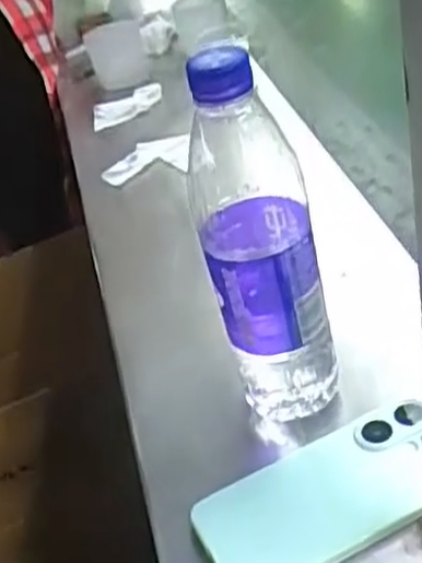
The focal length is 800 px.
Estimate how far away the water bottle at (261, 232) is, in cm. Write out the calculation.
Edge pixels: (217, 45), (300, 419)
Actual span: about 22.2 cm
Span in the image = sqrt((300 - 217)^2 + (419 - 45)^2) = 383 px
Distance from the camera = focal length * actual span / span in the image = 800 * 22.2 / 383 = 46.4 cm
